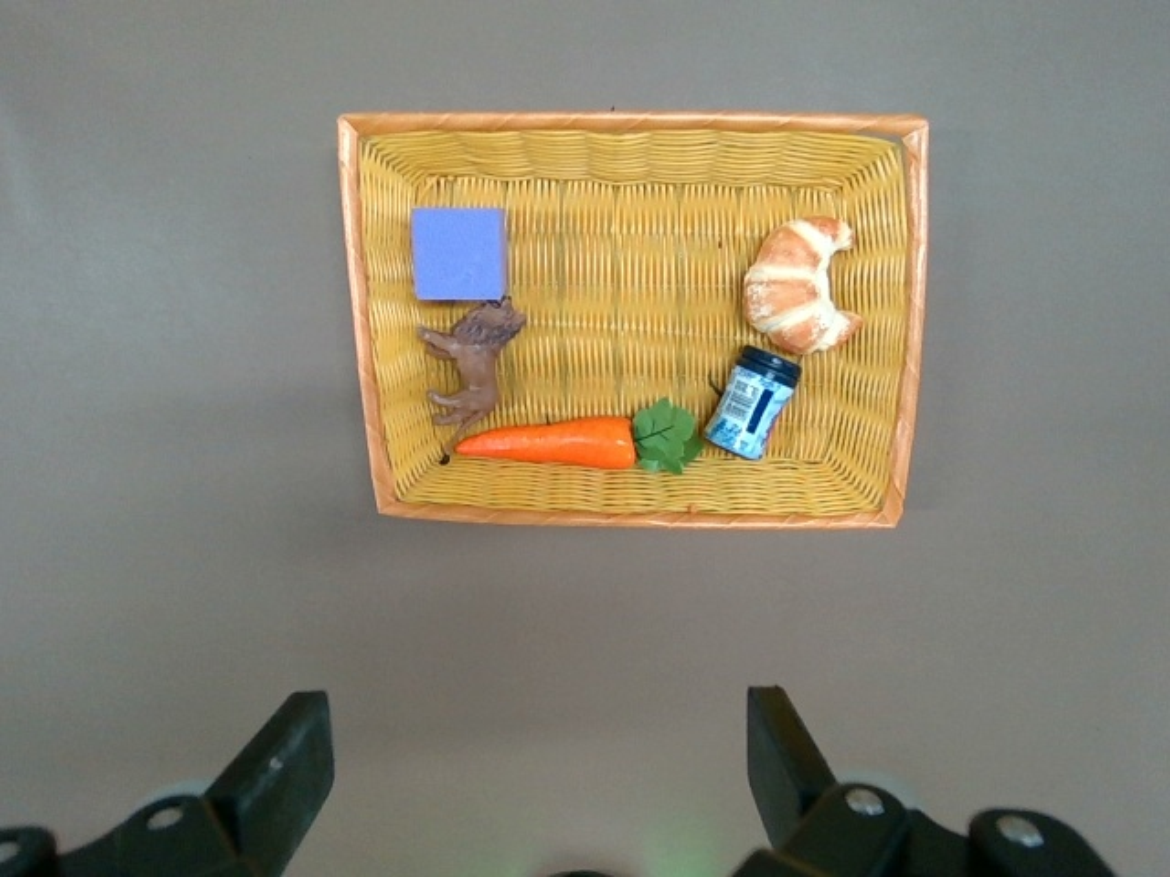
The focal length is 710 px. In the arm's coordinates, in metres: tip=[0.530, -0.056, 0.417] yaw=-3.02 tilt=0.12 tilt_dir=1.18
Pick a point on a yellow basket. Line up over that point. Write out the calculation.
Yellow basket: pixel (624, 516)
Where the gripper would land: (601, 402)
Gap right in the picture ~ 0.019 m
Gap up in the picture ~ -0.076 m
Picture right, in the arm's axes = (cos(yaw), sin(yaw)) = (cos(-3.02), sin(-3.02)) = (-0.993, -0.121)
Picture up, in the arm's axes = (-sin(yaw), cos(yaw)) = (0.121, -0.993)
Move = gap right * picture right + gap up * picture up = 0.019 * (-0.993, -0.121) + (-0.076) * (0.121, -0.993) = (-0.028, 0.073) m
New position = tip + move = (0.530, -0.056) + (-0.028, 0.073) = (0.502, 0.017) m
Length of the move = sqrt((-0.028)**2 + 0.073**2) = 0.078 m
Lined up already (within 0.02 m)? 0.078 >= 0.02, so no
